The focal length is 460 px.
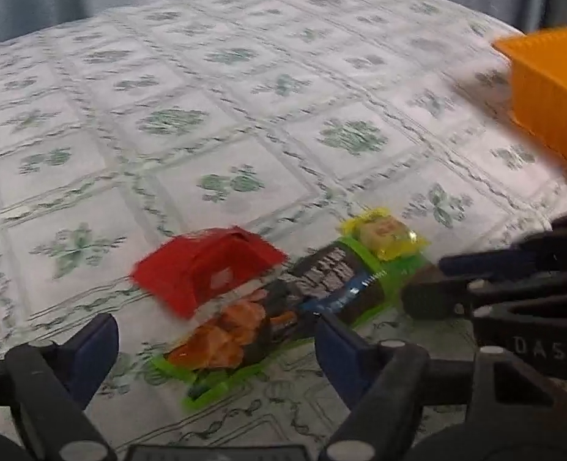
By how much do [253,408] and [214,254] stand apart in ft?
0.244

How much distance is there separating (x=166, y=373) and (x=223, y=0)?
1.727 ft

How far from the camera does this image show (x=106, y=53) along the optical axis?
435 mm

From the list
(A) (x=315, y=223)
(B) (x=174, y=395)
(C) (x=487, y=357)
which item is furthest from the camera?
(A) (x=315, y=223)

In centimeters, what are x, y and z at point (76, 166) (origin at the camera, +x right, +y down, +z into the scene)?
(-14.2, -4.4, 29.1)

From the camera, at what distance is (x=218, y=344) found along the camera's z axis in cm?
18.4

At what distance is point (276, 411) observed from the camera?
18.3cm

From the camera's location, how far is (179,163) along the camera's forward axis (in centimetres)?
29.7

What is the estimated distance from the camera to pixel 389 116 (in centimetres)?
35.0

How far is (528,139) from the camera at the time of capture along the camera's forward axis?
13.28 inches

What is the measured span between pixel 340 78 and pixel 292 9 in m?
0.198

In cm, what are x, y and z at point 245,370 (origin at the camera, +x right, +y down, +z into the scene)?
(-1.5, 5.9, 18.8)

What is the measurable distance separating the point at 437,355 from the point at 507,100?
28.6cm

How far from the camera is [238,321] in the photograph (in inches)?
7.40

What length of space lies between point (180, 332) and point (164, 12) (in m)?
0.477

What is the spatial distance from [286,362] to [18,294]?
146 millimetres

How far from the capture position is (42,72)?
0.408 metres

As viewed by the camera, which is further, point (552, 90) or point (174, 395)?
point (552, 90)

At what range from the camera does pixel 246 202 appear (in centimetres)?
27.4

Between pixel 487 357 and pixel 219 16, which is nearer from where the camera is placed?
pixel 487 357

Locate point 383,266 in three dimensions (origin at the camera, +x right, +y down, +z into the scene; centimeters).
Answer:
(4.9, 1.8, 22.1)

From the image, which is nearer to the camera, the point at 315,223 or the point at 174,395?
the point at 174,395

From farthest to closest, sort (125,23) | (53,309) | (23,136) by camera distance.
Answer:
(125,23)
(23,136)
(53,309)
